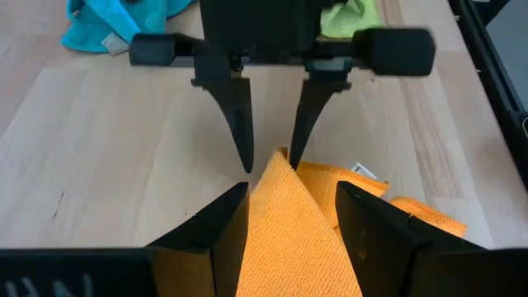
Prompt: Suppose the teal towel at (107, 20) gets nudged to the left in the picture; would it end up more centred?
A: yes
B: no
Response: B

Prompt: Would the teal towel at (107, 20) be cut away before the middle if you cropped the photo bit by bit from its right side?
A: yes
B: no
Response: B

